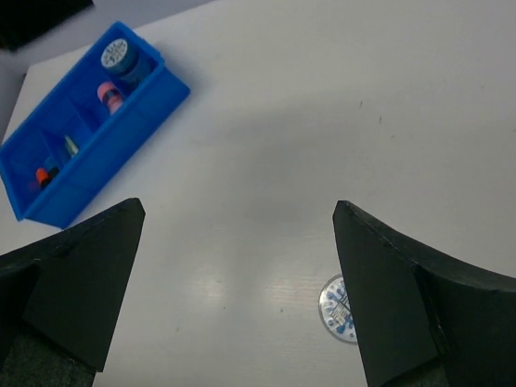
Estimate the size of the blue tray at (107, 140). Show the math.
Physical span ≈ 34.7 cm
Edges: (13, 209), (157, 51)
Apparent span = √((157 - 13)² + (209 - 51)²) = 214 px
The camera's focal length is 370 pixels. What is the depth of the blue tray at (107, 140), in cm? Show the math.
Depth = focal length · physical span / apparent span = 370 · 34.7 / 214 = 60.0 cm
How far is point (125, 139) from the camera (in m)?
0.606
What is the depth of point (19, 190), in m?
0.624
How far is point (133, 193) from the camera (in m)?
0.600
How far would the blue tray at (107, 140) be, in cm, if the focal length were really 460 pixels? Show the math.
Depth = focal length · physical span / apparent span = 460 · 34.7 / 214 = 74.6 cm
